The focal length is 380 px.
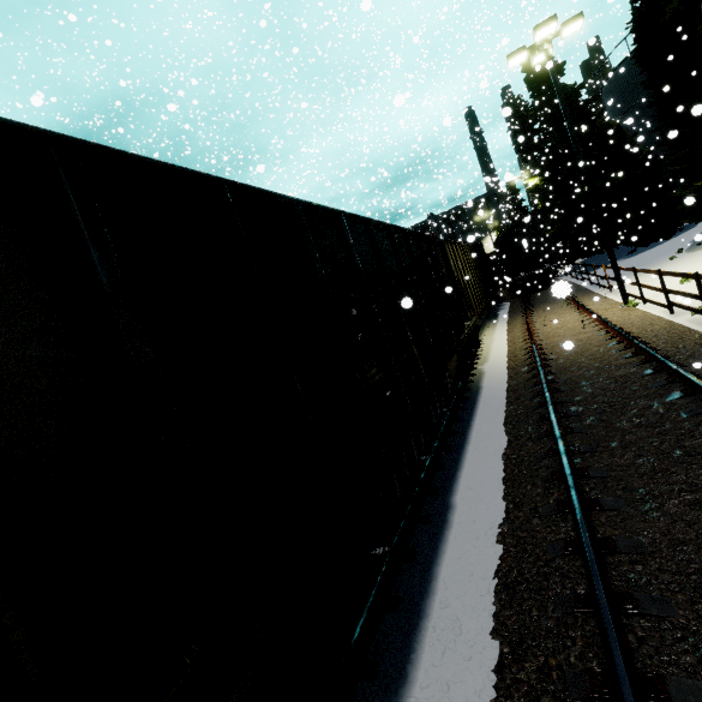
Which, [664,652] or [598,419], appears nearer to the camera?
[664,652]

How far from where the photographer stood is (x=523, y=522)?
474 cm

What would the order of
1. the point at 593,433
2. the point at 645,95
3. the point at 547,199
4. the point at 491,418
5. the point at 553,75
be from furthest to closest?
the point at 547,199, the point at 645,95, the point at 553,75, the point at 491,418, the point at 593,433

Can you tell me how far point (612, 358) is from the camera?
9131 millimetres

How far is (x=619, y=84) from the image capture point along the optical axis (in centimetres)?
2757

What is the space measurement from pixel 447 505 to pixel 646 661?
2.79m

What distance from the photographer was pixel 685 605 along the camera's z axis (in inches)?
123

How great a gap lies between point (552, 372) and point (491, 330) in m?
9.48

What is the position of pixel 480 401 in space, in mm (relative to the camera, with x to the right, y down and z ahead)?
(3143, 1195, 9377)

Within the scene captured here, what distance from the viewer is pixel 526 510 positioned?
4937 millimetres

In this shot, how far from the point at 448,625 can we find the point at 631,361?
24.4 ft

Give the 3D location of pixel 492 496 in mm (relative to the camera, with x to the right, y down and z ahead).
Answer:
(2006, 2031, 5532)

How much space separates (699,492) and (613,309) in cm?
1206

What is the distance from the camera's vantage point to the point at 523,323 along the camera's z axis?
57.2 ft

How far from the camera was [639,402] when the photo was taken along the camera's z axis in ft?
21.6

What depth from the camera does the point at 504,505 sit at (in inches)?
206

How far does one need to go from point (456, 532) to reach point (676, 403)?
13.7 feet

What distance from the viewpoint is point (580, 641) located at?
10.2ft

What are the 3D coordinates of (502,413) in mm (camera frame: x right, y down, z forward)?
(3270, 1324, 8392)

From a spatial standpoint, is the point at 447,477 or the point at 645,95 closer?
the point at 447,477

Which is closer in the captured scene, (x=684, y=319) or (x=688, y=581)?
(x=688, y=581)

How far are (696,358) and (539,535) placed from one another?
5.78m

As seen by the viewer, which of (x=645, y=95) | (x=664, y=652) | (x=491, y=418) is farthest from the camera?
(x=645, y=95)
